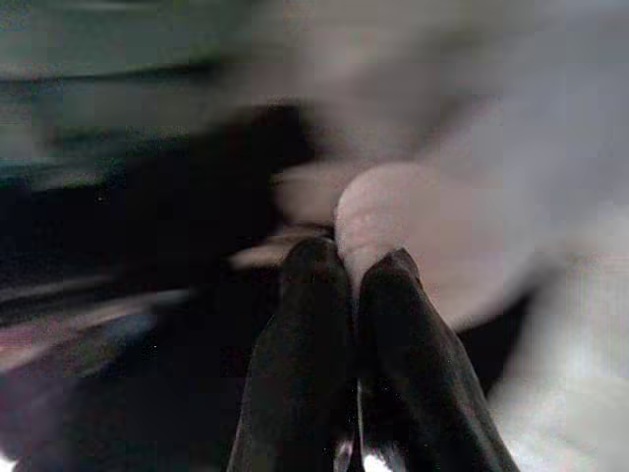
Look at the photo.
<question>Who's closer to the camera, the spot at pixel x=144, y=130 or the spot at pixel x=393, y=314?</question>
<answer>spot at pixel x=393, y=314</answer>
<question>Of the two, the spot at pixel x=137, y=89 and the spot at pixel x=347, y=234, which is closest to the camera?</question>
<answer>spot at pixel x=347, y=234</answer>
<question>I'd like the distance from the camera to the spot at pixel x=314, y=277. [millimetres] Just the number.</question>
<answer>74</answer>
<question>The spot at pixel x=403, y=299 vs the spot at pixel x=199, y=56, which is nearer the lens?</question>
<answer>spot at pixel x=403, y=299</answer>
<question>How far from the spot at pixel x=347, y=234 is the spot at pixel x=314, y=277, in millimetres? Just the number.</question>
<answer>14</answer>
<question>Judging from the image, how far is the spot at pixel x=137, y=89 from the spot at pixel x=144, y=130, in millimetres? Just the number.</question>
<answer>96</answer>
